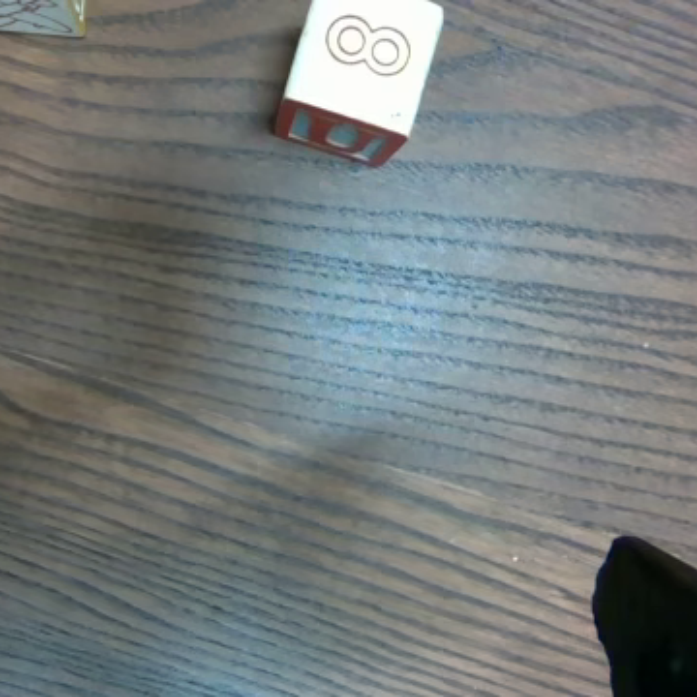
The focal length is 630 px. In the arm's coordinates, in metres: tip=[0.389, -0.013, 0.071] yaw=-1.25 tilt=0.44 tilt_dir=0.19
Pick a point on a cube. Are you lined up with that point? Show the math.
Cube: at (366, 45)
Going straight down, the gripper lands at: (238, 469)
Error right in the picture: about 0.026 m
Error up in the picture: about 0.101 m
Picture right, in the arm's axes = (cos(yaw), sin(yaw)) = (cos(-1.25), sin(-1.25)) = (0.315, -0.949)
Picture up, in the arm's axes = (-sin(yaw), cos(yaw)) = (0.949, 0.315)
Move = error right * picture right + error up * picture up = 0.026 * (0.315, -0.949) + 0.101 * (0.949, 0.315) = (0.104, 0.007) m
Goal = tip + move = (0.389, -0.013) + (0.104, 0.007) = (0.493, -0.006) m
Distance to move = sqrt(0.104^2 + 0.007^2) = 0.104 m
Lined up (within 0.02 m)? 0.104 >= 0.02, so no
